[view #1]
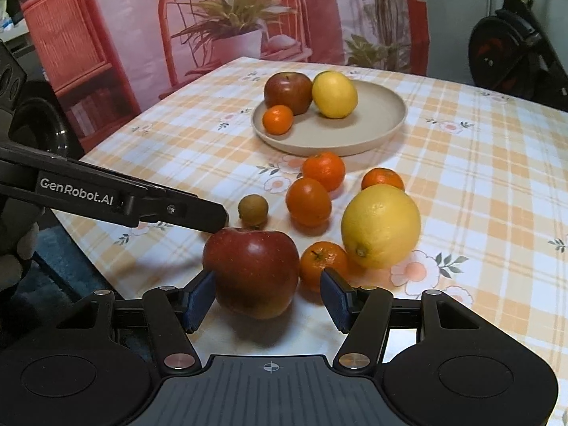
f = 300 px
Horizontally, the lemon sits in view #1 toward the right.
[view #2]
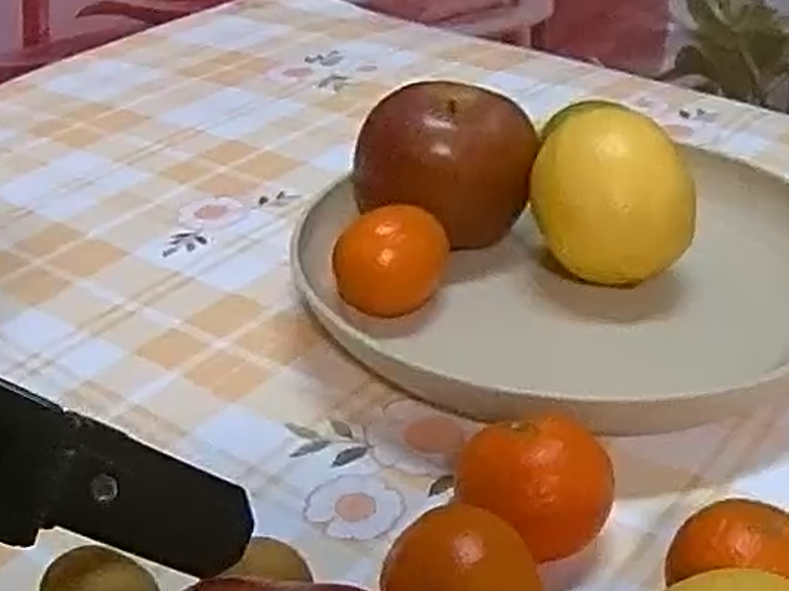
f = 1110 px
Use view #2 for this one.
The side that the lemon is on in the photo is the right.
